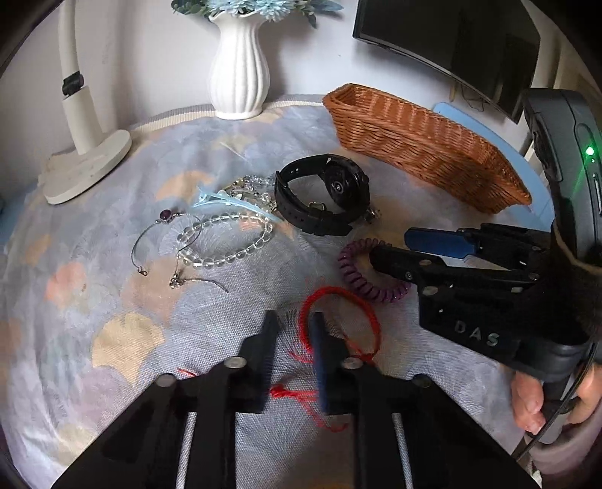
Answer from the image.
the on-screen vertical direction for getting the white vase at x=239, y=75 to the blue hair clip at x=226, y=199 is down
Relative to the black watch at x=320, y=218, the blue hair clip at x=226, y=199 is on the left in the image.
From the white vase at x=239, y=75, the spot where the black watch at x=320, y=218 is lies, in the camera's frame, 91 millimetres to the right, 215 millimetres down and 78 millimetres back.
